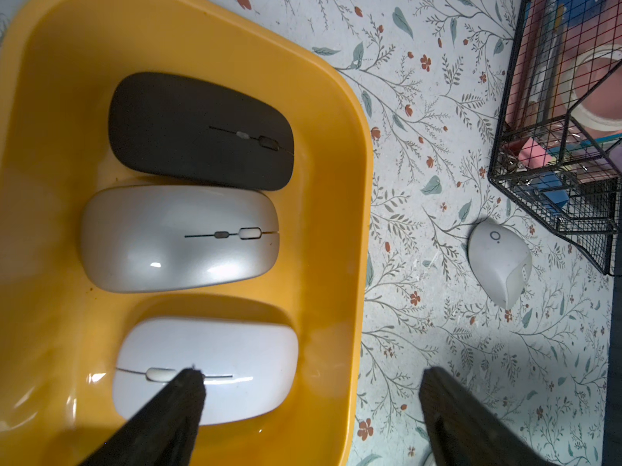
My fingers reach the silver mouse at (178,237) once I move 7.2 cm to the left, 2.0 cm up and 6.6 cm forward.
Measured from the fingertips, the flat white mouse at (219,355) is 8.0 cm away.
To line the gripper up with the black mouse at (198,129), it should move 6.4 cm to the left and 7.0 cm up.
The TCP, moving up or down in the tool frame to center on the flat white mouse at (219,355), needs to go 4.1 cm down.
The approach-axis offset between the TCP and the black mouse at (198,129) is 10.0 cm.
